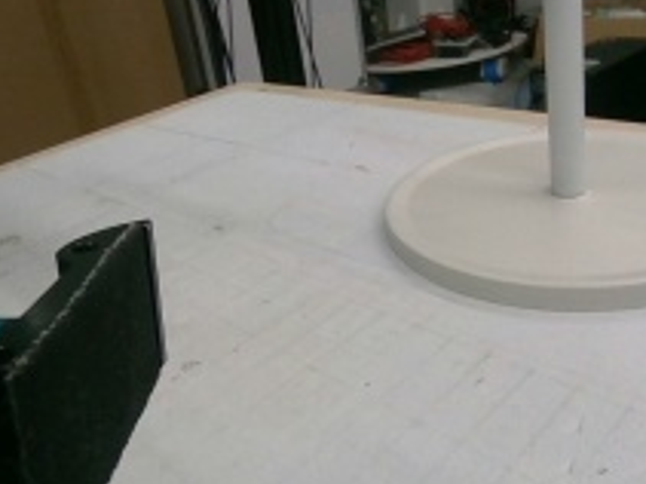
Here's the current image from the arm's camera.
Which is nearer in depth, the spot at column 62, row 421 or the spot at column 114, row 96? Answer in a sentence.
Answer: Weighing the spot at column 62, row 421 against the spot at column 114, row 96 for camera distance, the nearer is the spot at column 62, row 421.
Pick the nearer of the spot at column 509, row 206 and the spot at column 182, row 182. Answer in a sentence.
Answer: In the comparison between the spot at column 509, row 206 and the spot at column 182, row 182, the closer to the camera is the spot at column 509, row 206.
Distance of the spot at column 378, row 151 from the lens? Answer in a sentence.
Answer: In camera coordinates, the spot at column 378, row 151 has a depth of 20.3 inches.
